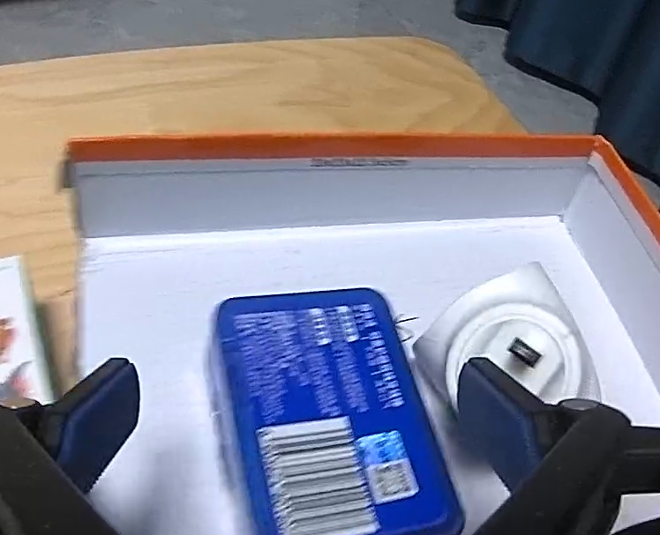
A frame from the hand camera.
Input: Range to the surface at (x=229, y=112), in m?
Output: Roughly 0.320 metres
Input: Pick the nearer of the surface at (x=557, y=471) and the surface at (x=611, y=162).
Output: The surface at (x=557, y=471)
Input: Quick one: depth of the surface at (x=365, y=73), in m?
Output: Roughly 0.360 metres
